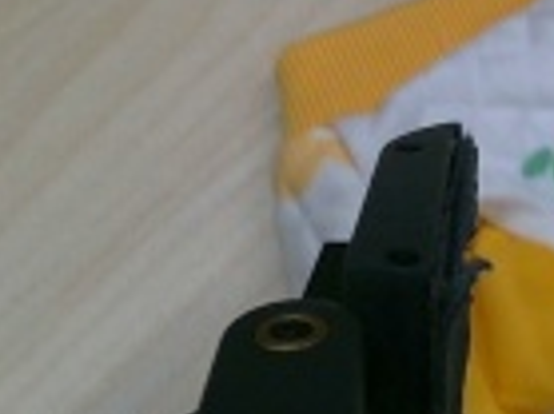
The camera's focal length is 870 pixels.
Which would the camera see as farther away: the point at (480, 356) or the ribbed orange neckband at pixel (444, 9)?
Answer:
I'd go with the ribbed orange neckband at pixel (444, 9).
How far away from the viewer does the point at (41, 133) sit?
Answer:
Estimated at 19.9 cm.
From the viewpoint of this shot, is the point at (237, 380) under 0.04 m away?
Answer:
No
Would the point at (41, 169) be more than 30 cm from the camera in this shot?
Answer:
No
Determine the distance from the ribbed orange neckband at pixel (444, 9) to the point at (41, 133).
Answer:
Estimated: 8.9 cm.
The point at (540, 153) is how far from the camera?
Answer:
16.3 cm.
